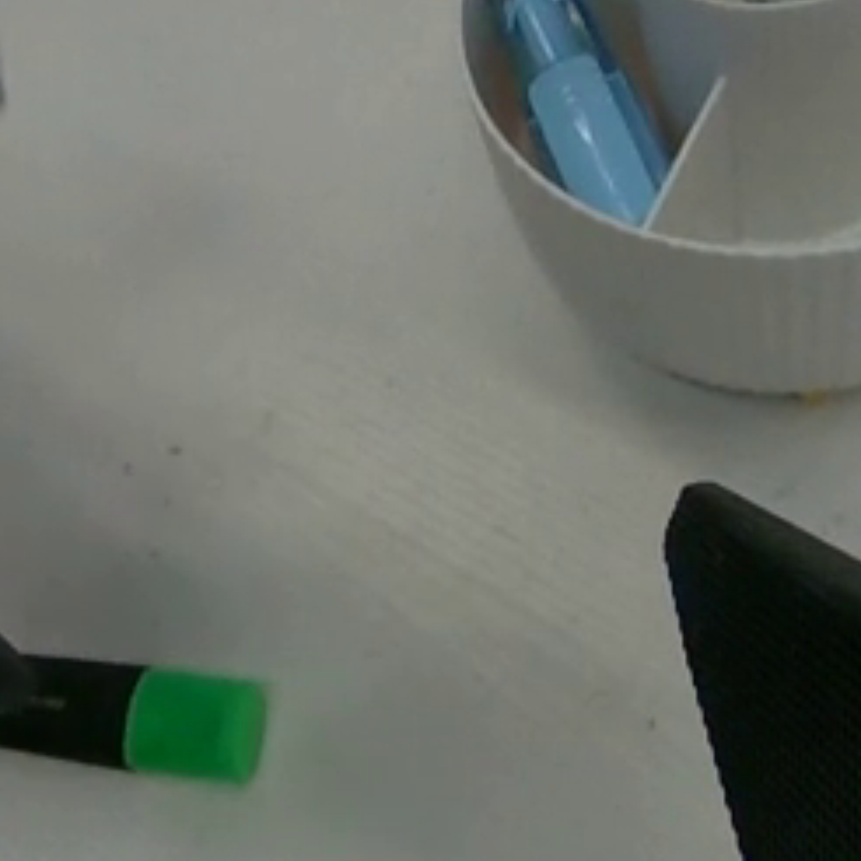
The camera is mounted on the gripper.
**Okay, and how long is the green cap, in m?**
0.036

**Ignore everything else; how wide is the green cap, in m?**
0.024

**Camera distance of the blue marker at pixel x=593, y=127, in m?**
0.320

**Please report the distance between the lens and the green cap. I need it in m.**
0.352

